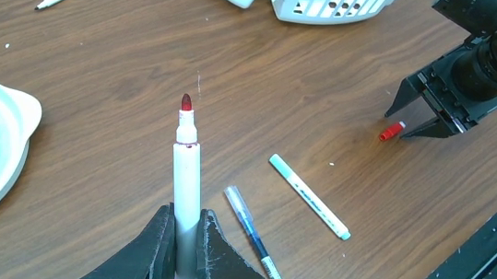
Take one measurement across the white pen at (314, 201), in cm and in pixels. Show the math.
Actual size ~ 12.3 cm
Opposite edges: (271, 156), (348, 237)
Apparent size = sqrt((348 - 271)**2 + (237 - 156)**2) = 112 px
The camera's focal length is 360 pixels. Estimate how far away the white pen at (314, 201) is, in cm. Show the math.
Distance = focal length * actual size / apparent size = 360 * 12.3 / 112 = 39.5 cm
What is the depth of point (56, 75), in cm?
43.3
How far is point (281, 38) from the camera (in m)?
0.52
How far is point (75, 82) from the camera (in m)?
0.43
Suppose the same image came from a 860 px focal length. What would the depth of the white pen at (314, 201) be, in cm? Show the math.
Distance = focal length * actual size / apparent size = 860 * 12.3 / 112 = 94.4 cm
